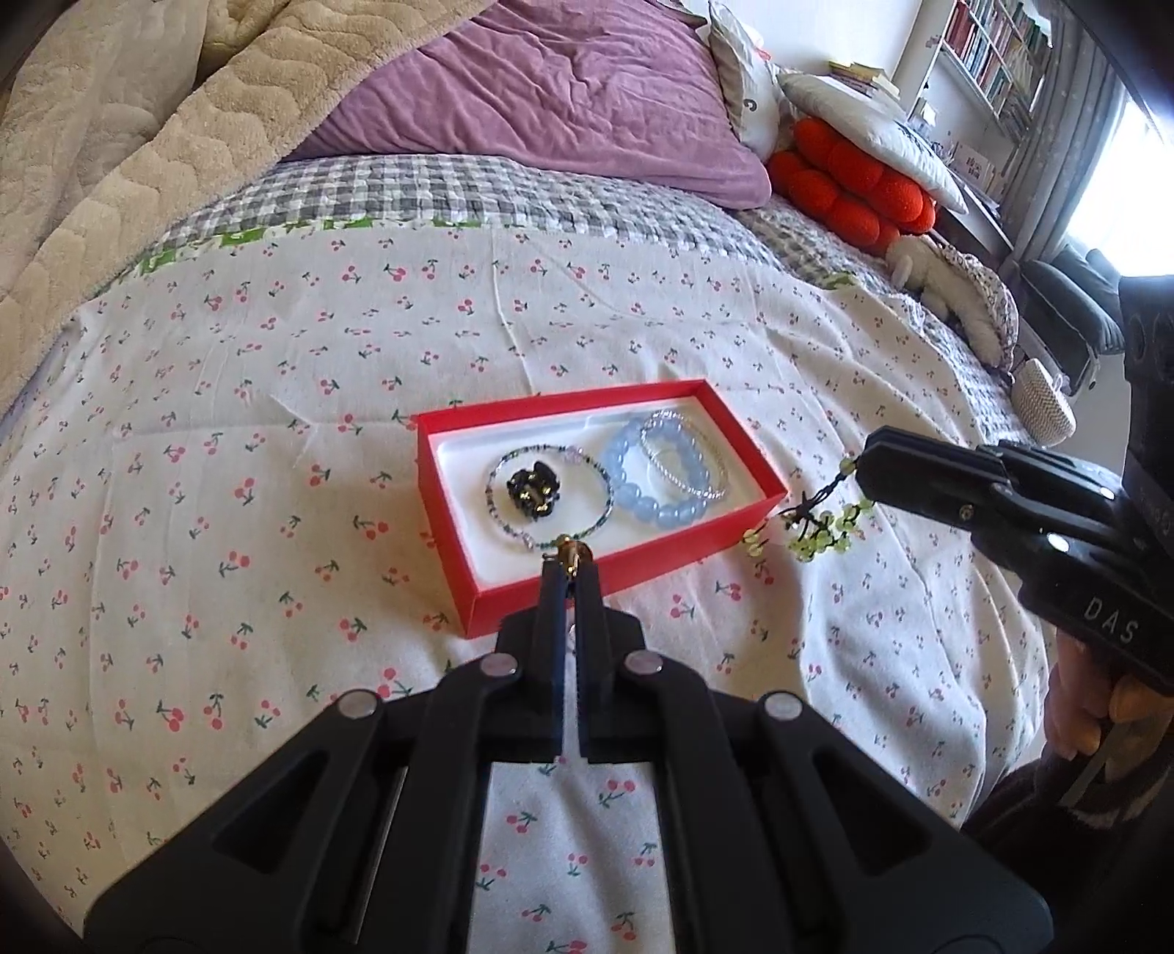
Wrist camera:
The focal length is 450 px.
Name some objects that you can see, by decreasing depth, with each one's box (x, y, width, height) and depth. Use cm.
1. red cushion: [767, 150, 44, 46]; 74.4 cm
2. red cushion: [788, 170, 53, 51]; 70.7 cm
3. red cushion: [824, 193, 56, 56]; 69.4 cm
4. plush toy: [767, 117, 169, 140]; 67.4 cm
5. red cushion: [793, 117, 49, 52]; 65.3 cm
6. red cushion: [828, 139, 58, 57]; 61.6 cm
7. red cushion: [867, 167, 57, 60]; 60.3 cm
8. thin multicolored bead bracelet: [601, 410, 127, 119]; 23.7 cm
9. red box: [415, 379, 372, 259]; 16.8 cm

